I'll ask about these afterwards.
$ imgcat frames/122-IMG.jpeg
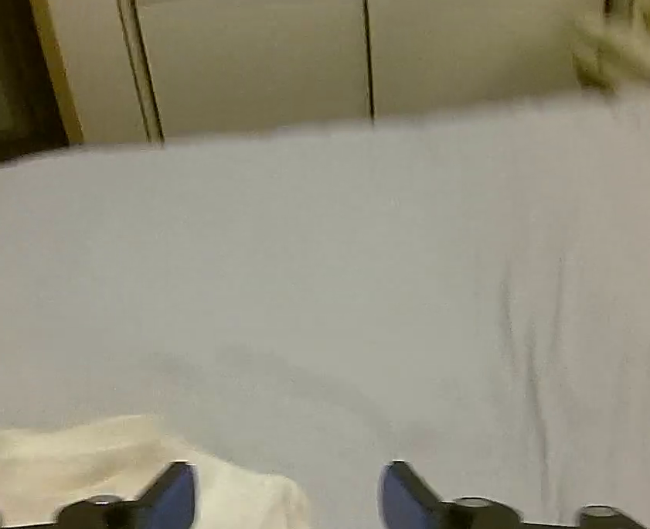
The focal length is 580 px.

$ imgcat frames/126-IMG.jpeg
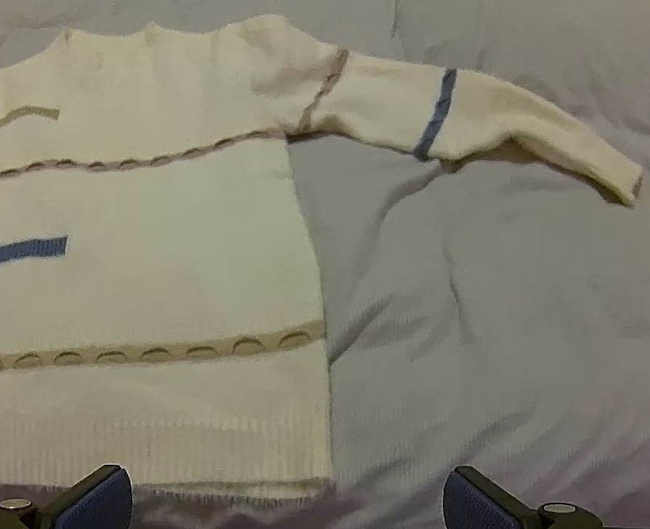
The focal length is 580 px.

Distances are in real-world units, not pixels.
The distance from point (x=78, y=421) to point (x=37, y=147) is 13.6 inches.
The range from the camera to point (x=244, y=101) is 24.5 inches.
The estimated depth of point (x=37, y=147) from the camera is 23.3 inches.
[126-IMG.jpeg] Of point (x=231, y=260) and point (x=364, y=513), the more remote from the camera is point (x=231, y=260).
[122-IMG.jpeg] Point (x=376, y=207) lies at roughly 31.5 inches from the camera.
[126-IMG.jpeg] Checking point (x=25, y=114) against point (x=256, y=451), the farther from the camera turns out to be point (x=25, y=114).
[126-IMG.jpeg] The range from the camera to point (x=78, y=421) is 16.1 inches.
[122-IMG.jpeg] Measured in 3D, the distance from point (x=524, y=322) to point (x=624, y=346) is 4.6 inches.
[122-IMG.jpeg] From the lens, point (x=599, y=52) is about 62.8 inches away.
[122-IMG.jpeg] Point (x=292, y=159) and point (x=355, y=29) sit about 47.2 inches from each other.
